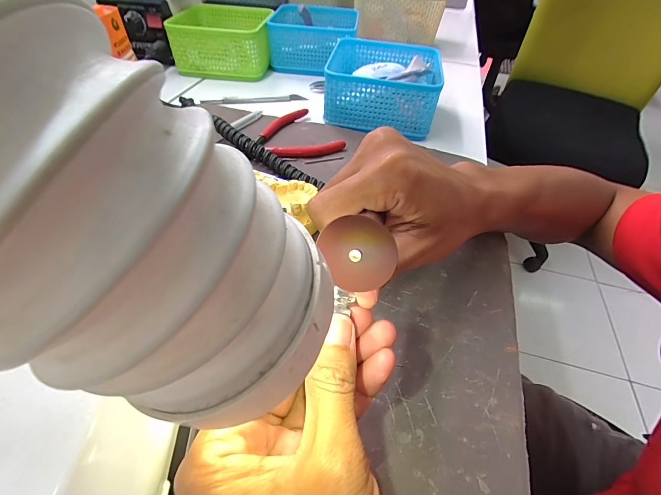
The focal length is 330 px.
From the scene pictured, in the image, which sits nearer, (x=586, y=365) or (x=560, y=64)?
(x=586, y=365)

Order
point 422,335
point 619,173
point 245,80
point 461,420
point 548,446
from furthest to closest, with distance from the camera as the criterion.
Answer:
point 619,173 → point 245,80 → point 548,446 → point 422,335 → point 461,420

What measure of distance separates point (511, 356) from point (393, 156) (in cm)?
14.7

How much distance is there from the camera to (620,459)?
1.165 ft

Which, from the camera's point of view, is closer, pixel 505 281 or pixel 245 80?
pixel 505 281

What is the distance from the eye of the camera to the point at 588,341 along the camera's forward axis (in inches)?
39.92

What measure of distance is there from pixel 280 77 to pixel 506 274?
428 millimetres

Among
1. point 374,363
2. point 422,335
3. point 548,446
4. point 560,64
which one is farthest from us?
point 560,64

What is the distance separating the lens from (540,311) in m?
1.048

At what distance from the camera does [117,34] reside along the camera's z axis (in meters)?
0.357

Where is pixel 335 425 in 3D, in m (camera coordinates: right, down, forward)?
(0.002, 0.060, 0.111)

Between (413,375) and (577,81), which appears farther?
(577,81)

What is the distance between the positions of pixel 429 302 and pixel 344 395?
0.421 feet

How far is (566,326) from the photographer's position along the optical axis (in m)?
1.031

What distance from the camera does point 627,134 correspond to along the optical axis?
101.7 cm

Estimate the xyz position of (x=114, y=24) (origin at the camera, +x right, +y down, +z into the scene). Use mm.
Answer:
(-230, -238, 348)

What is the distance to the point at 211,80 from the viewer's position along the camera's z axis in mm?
475

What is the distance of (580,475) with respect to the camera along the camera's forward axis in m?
0.351

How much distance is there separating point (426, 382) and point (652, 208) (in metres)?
0.275

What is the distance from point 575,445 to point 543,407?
4.4 cm

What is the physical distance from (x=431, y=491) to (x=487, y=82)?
2371mm

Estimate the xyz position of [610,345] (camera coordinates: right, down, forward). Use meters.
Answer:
(0.853, 0.298, 0.997)

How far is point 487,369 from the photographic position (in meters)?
0.198
